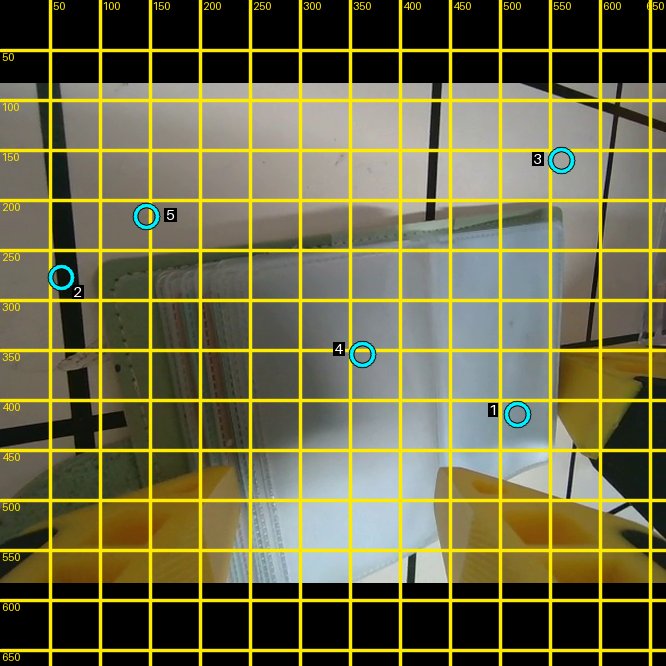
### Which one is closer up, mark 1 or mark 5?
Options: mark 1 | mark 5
mark 5

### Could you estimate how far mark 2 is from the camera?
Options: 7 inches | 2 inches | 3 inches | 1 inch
3 inches

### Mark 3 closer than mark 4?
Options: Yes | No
No

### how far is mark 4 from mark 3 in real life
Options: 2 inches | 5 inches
5 inches

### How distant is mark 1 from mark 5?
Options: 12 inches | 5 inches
5 inches

